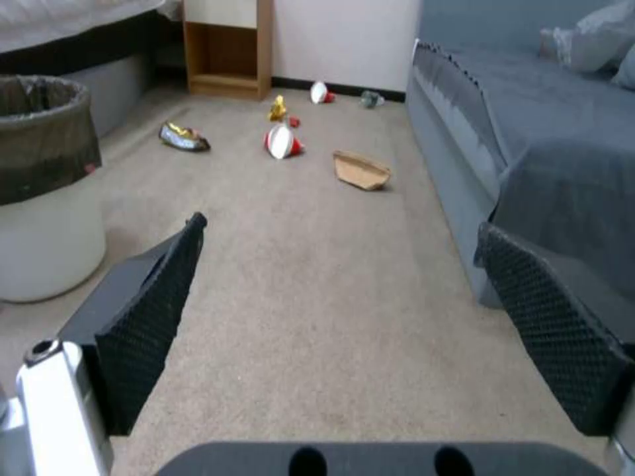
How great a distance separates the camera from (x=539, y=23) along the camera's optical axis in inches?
58.10

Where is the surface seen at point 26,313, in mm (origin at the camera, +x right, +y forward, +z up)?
(-508, 555, -99)

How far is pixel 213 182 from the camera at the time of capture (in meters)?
0.979

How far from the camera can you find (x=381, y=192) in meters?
1.019

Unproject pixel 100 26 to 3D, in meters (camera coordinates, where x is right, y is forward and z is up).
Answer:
(-0.768, 1.127, 0.560)

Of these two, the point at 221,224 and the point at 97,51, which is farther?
the point at 97,51

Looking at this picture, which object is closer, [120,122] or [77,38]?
[77,38]

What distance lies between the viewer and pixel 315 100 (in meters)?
1.757

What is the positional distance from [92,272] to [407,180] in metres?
0.912

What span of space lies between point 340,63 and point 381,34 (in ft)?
0.813

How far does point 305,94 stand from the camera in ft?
6.114

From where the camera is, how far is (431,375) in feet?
1.710

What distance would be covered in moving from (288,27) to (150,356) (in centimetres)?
194.4

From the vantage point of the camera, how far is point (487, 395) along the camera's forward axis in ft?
1.631

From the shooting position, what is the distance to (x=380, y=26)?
1.756 m

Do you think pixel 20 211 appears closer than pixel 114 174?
Yes

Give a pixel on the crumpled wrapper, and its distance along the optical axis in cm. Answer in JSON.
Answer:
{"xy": [183, 136], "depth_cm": 114.4}

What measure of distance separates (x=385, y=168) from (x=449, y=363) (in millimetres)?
575
